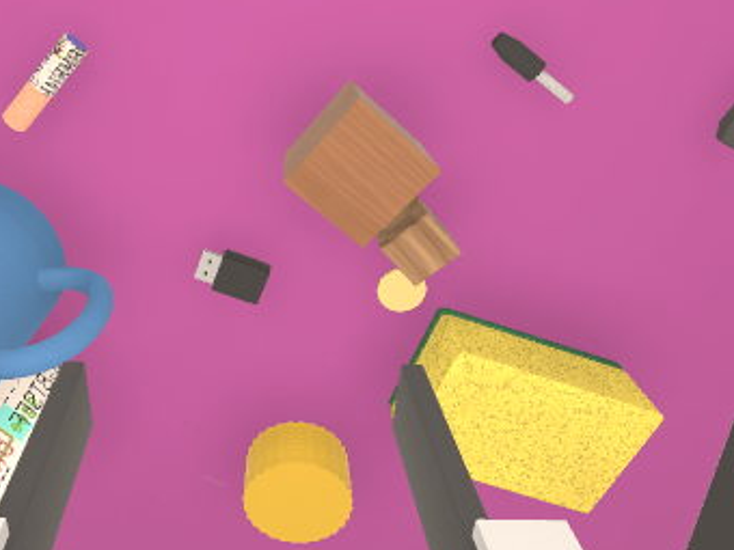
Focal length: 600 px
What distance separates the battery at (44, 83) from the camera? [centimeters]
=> 21.2
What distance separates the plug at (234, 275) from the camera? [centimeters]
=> 25.9
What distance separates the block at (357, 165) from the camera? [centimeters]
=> 21.3
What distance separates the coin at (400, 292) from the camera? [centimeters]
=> 28.1
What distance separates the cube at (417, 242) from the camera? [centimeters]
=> 24.8
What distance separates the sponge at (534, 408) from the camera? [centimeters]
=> 26.9
